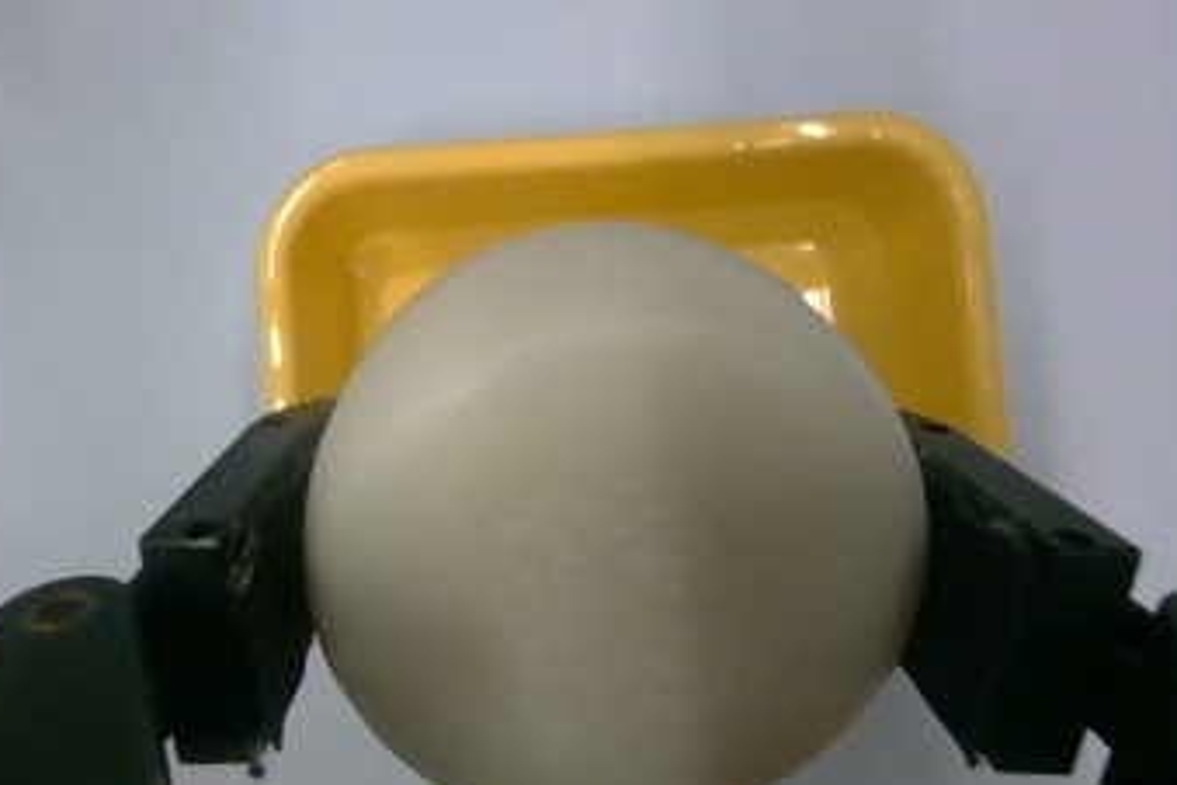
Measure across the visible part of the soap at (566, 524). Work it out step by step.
True size ≈ 6.1 cm
Endpoints: (307, 524), (925, 524)
Apparent size = 925 - 307 = 618 px
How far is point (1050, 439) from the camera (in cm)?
16.9
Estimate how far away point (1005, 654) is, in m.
0.066
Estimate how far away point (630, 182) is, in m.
0.138
